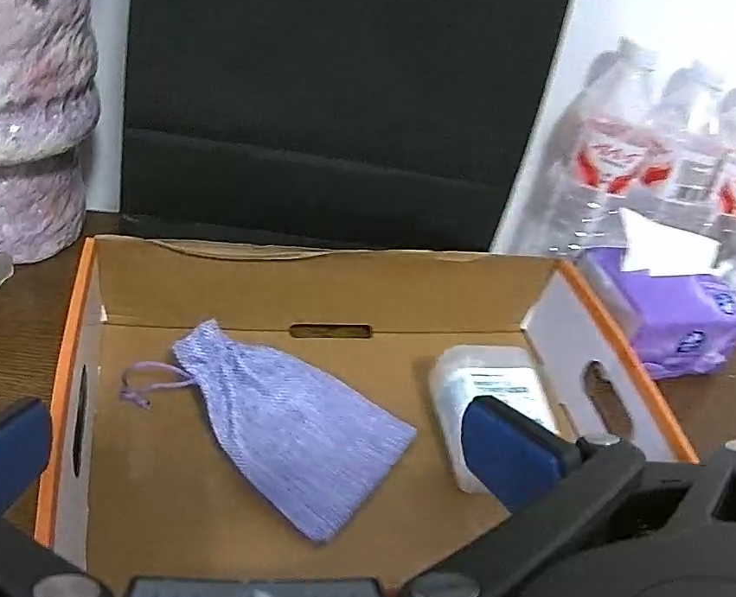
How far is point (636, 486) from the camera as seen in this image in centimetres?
9.2

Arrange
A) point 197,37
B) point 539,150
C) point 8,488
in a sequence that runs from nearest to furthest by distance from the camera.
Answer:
point 8,488
point 197,37
point 539,150

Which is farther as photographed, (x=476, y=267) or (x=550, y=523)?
(x=476, y=267)

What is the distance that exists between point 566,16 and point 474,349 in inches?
8.27

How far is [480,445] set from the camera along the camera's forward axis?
0.136 meters

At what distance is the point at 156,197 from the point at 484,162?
0.214 metres

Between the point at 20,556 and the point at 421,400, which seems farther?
the point at 421,400

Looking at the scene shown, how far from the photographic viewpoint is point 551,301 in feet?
1.550

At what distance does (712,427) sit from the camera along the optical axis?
46.6 cm

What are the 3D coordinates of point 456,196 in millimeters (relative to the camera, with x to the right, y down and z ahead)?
(58, -66, 417)

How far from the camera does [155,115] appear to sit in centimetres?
36.6

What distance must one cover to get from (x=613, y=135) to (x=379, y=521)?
1.103 feet

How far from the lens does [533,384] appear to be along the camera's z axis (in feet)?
1.294

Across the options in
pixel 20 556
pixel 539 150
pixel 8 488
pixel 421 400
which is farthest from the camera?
pixel 539 150

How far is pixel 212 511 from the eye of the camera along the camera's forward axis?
325 mm

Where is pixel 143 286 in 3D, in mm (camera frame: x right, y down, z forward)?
(-142, -7, 394)

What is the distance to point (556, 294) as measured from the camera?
46.5 centimetres

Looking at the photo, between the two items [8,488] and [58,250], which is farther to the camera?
[58,250]

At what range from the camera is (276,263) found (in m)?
0.407

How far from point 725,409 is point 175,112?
48.7cm

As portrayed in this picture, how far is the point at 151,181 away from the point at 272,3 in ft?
0.459

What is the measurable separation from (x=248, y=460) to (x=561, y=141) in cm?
37.5

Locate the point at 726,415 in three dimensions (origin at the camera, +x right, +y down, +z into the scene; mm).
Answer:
(305, 102, 479)
